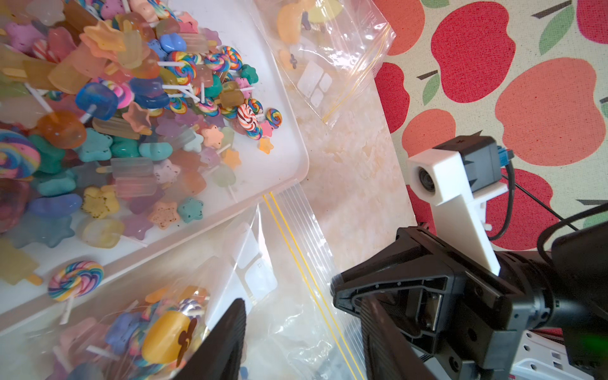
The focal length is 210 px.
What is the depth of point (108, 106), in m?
0.149
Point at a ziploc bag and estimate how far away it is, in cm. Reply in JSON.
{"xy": [148, 342], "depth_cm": 13.2}
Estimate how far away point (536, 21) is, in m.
0.391
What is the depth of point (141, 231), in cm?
17.8
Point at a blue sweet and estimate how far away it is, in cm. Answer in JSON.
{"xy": [93, 151], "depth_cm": 14.9}
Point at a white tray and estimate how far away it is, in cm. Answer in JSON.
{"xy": [264, 173], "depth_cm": 27.5}
